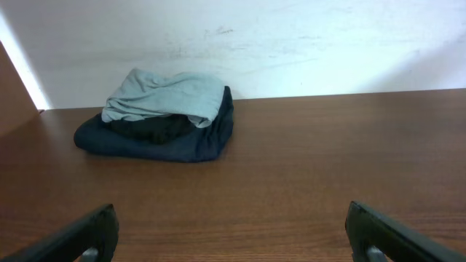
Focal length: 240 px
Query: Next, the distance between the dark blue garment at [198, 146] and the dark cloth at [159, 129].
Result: 7.5 cm
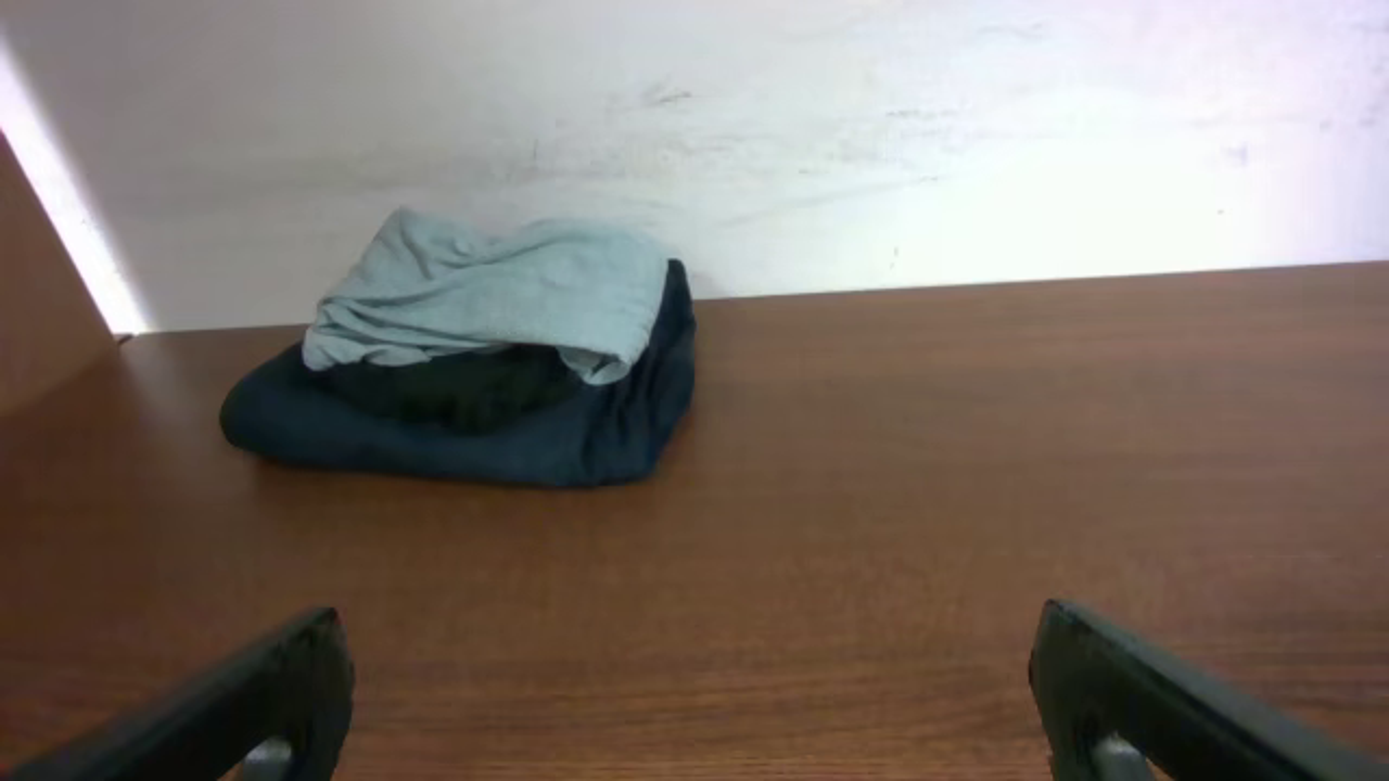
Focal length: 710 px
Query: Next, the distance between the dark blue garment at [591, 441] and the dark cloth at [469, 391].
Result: 7.8 cm
